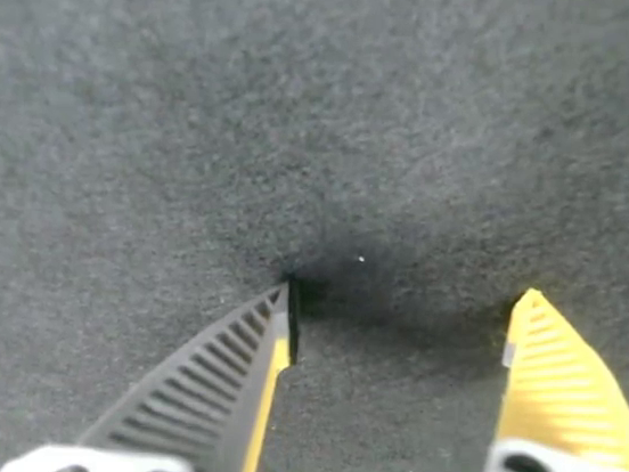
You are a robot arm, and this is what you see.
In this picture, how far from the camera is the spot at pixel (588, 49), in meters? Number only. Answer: 0.139
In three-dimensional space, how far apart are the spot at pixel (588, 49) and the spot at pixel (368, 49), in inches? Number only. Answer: 2.3
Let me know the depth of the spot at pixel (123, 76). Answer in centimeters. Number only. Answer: 15.8
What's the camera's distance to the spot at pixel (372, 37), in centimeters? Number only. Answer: 14.2
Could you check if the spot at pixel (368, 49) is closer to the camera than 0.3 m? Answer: yes
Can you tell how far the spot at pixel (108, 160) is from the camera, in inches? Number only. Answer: 7.0
